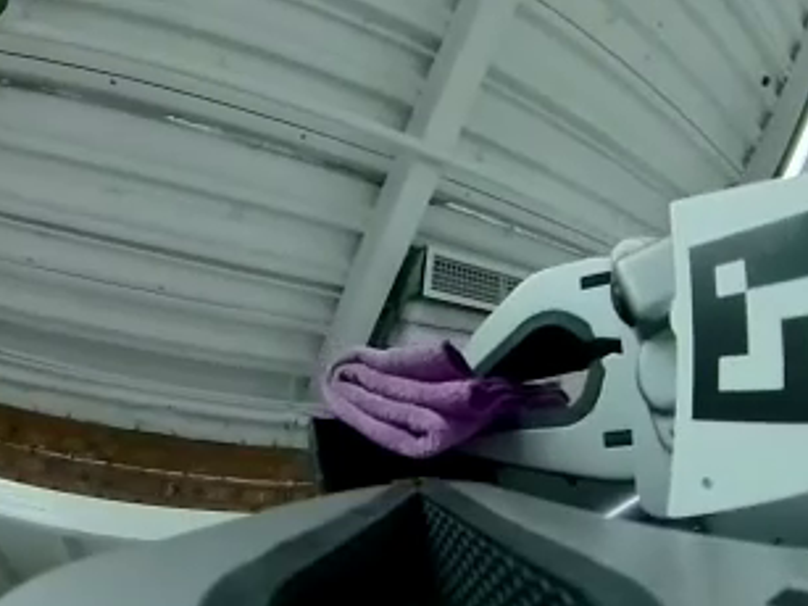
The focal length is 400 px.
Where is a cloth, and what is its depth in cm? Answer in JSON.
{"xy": [404, 396], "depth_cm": 16.7}
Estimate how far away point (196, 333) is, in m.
1.435
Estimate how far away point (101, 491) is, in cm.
93.1
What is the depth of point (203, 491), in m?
1.104
